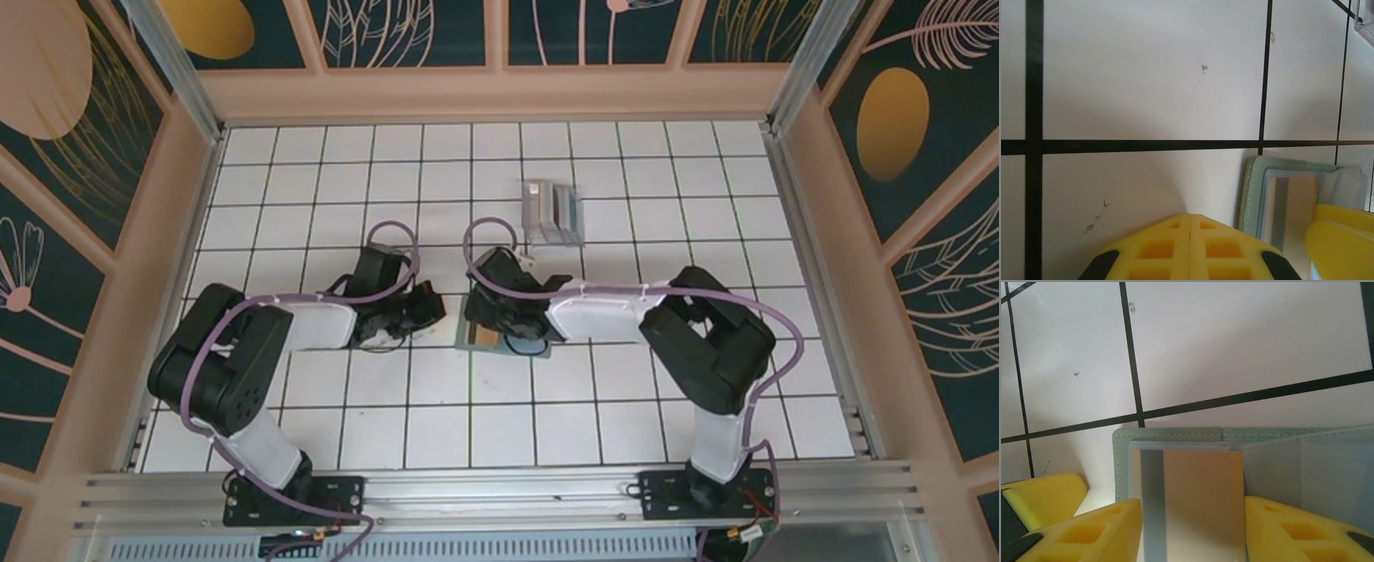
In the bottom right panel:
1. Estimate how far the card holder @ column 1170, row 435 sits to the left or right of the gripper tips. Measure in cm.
left by 1.0 cm
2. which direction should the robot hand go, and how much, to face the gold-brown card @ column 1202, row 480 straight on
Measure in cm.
right by 0.4 cm; up by 0.7 cm
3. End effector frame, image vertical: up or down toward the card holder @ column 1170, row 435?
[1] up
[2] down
[1]
